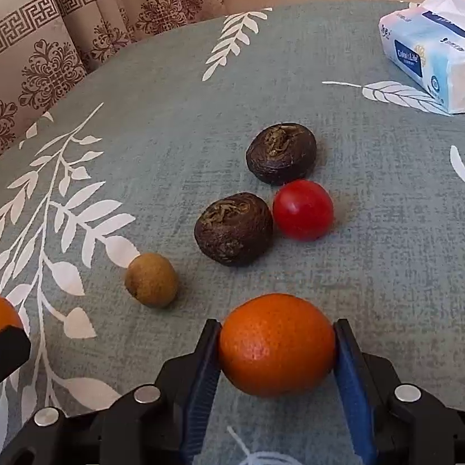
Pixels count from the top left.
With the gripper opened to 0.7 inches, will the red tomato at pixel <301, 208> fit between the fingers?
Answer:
no
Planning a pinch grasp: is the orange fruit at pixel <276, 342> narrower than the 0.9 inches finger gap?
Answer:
no
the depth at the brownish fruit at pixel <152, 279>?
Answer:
5.9 inches
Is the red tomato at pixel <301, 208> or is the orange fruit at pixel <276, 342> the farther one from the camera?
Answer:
the red tomato
